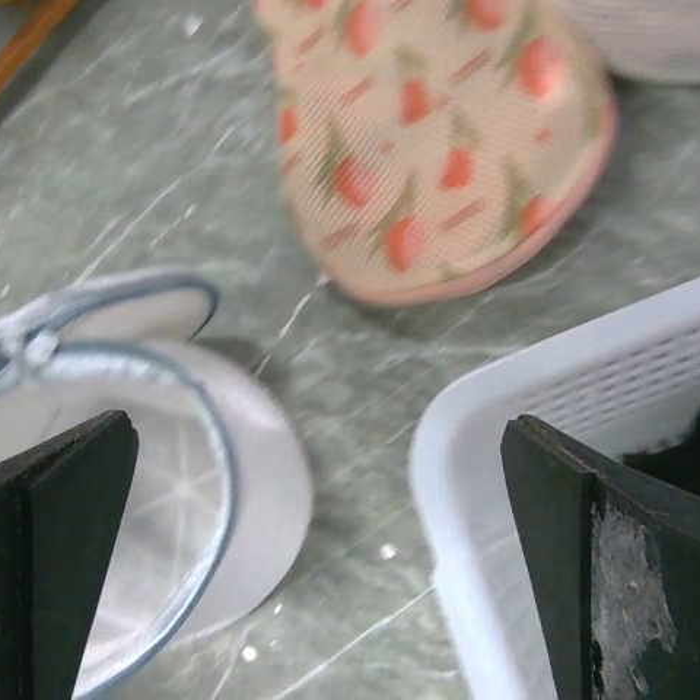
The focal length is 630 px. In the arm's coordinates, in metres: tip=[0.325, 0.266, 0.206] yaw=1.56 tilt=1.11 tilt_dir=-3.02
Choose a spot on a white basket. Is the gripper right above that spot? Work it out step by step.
White basket: pixel (616, 379)
Spot straight below the gripper: (431, 461)
Gap right in the image ≈ 0.085 m
Gap up in the image ≈ 0.028 m
Image right, in the arm's axes = (cos(yaw), sin(yaw)) = (cos(1.56), sin(1.56)) = (0.011, 1.000)
Image up, in the arm's axes = (-sin(yaw), cos(yaw)) = (-1.000, 0.011)
Move = gap right · image right + gap up · image up = 0.085 · (0.011, 1.000) + 0.028 · (-1.000, 0.011) = (-0.027, 0.085) m
Goal = tip + move = (0.325, 0.266) + (-0.027, 0.085) = (0.298, 0.351) m
Length of the move = √((-0.027)² + 0.085²) = 0.089 m
Lined up (within 0.02 m)? 0.089 ≥ 0.02, so no
